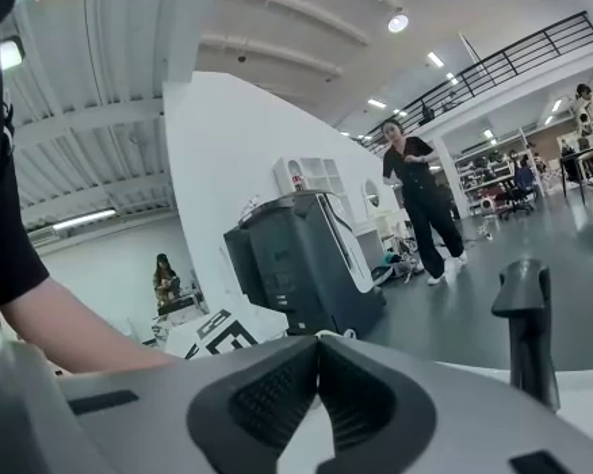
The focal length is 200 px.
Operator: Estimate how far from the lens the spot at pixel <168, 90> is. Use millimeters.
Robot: I'd estimate 1377 millimeters.
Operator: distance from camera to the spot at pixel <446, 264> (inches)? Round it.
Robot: Roughly 74 inches.
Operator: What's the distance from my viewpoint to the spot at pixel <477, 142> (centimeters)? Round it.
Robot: Approximately 521 centimeters.
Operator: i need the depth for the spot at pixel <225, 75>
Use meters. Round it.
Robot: It's 2.76 meters away.
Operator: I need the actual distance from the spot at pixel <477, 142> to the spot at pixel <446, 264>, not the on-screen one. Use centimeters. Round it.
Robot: Around 680 centimeters.
